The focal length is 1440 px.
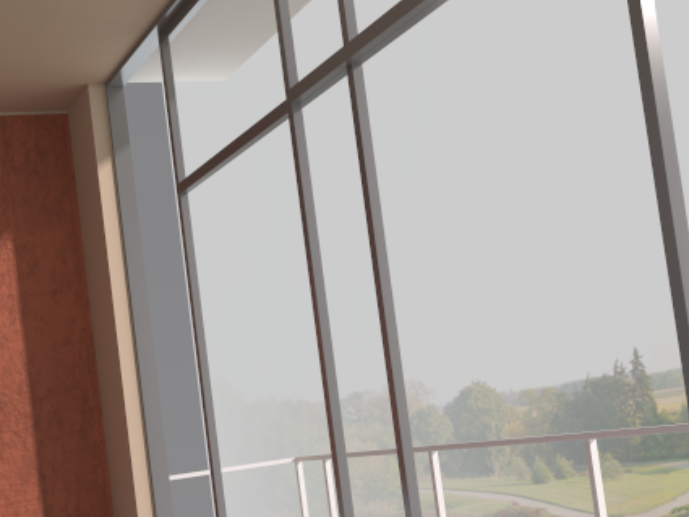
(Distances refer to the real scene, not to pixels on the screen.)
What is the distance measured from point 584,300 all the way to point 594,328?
0.49 meters

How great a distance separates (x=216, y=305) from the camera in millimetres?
25795

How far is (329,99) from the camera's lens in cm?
2536

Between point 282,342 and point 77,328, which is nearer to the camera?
point 77,328

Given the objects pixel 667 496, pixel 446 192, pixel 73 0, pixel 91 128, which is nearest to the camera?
pixel 73 0

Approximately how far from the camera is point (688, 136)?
918 inches

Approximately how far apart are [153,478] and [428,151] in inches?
697

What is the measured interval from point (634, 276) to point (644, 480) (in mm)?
3364

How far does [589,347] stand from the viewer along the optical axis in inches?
929

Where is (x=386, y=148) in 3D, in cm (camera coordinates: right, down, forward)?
(74, -191, 2498)

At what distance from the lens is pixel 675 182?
3011 mm

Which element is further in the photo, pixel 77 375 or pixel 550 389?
pixel 550 389

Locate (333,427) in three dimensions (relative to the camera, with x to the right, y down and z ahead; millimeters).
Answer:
(-37, 584, 4997)

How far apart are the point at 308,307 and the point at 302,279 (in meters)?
0.50

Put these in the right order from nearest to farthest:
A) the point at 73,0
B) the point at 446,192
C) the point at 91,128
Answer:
the point at 73,0
the point at 91,128
the point at 446,192

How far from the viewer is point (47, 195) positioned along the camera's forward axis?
811 centimetres

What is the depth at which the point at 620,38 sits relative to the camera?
23.8 m

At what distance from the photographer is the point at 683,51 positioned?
23.4m

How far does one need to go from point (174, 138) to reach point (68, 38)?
0.67 m

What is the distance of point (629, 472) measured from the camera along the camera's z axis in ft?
76.3

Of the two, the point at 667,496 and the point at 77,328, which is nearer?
the point at 77,328

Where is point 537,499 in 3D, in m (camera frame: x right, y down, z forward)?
(3.21, 4.03, 23.73)

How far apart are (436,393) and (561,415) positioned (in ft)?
7.17
